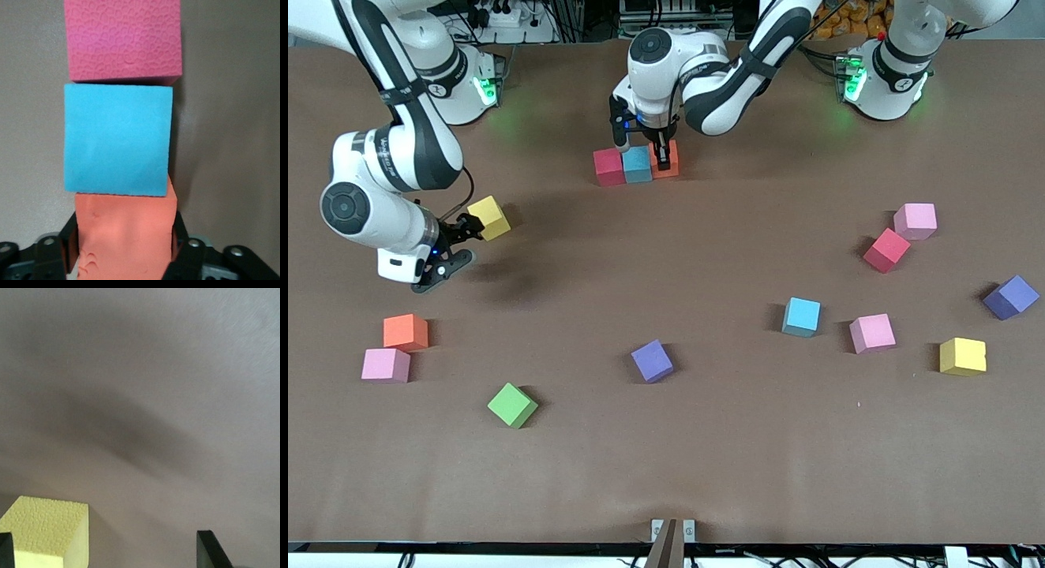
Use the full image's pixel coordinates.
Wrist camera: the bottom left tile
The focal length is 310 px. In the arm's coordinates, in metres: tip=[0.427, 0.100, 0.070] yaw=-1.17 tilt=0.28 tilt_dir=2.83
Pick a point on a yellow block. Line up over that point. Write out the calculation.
Yellow block: at (41, 549)
Spot straight below the gripper: (129, 469)
Offset right in the picture: about -0.050 m
Offset up in the picture: about -0.035 m
Picture right, in the arm's axes = (cos(yaw), sin(yaw)) = (cos(-1.17), sin(-1.17)) = (0.390, -0.921)
Picture up, in the arm's axes = (-sin(yaw), cos(yaw)) = (0.921, 0.390)
Move = offset right * picture right + offset up * picture up = -0.050 * (0.390, -0.921) + (-0.035) * (0.921, 0.390) = (-0.052, 0.032) m
Goal = tip + move = (0.427, 0.100) + (-0.052, 0.032) = (0.375, 0.132) m
Length of the move = sqrt((-0.052)^2 + 0.032^2) = 0.061 m
Lined up before the move (within 0.02 m)? 0.061 >= 0.02, so no
